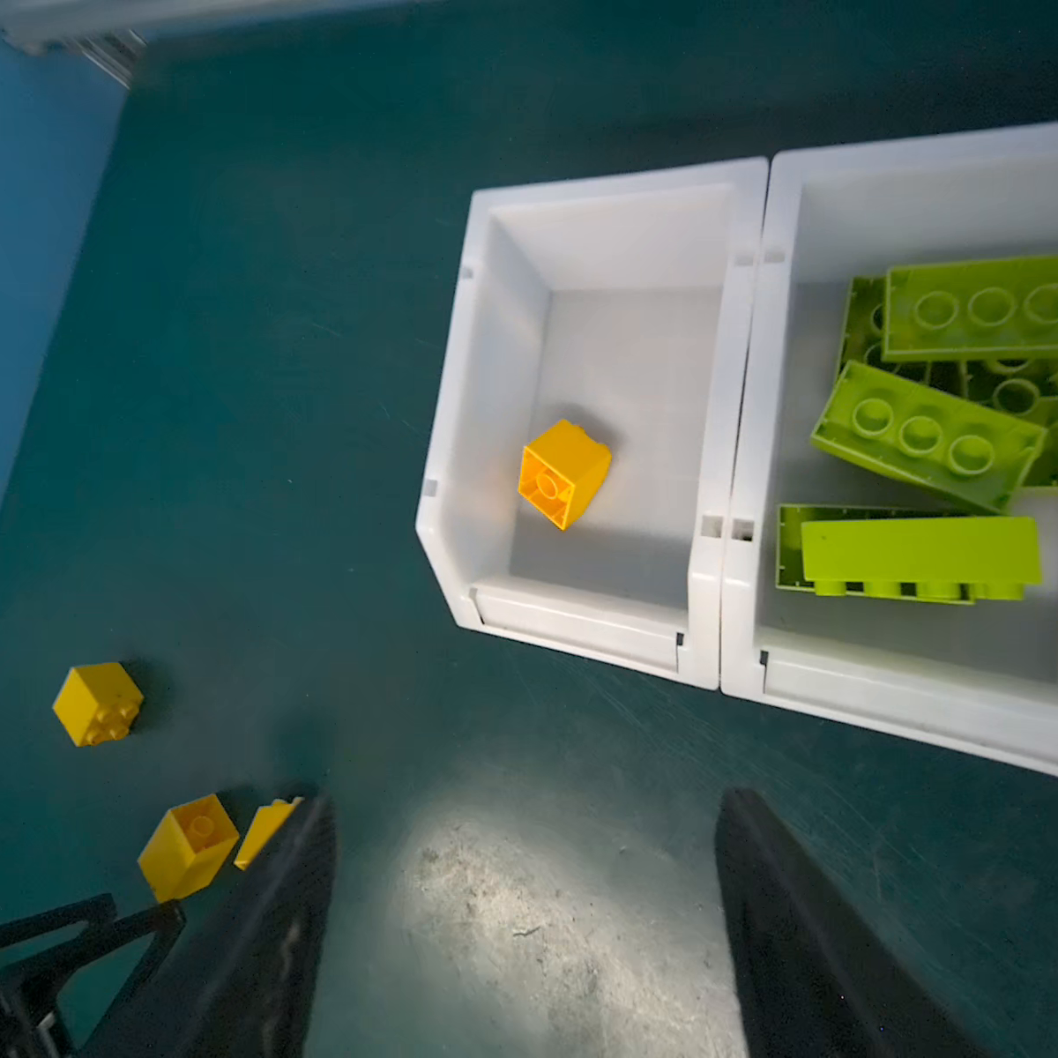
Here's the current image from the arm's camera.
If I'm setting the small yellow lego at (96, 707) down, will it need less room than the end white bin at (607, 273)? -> yes
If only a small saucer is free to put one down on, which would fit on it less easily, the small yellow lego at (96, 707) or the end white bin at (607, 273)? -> the end white bin
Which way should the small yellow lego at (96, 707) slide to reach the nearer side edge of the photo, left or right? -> left
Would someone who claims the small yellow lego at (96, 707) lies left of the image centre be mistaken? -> no
